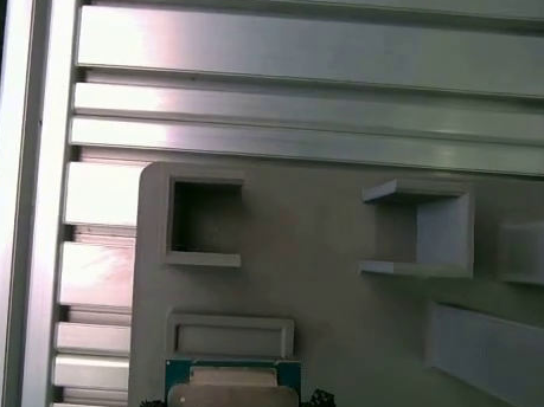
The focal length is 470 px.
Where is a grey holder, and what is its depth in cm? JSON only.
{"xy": [432, 212], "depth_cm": 21.2}
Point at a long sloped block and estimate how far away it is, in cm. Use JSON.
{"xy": [526, 366], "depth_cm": 15.8}
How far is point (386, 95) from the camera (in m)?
0.236
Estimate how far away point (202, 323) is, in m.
0.213
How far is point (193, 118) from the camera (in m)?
0.237
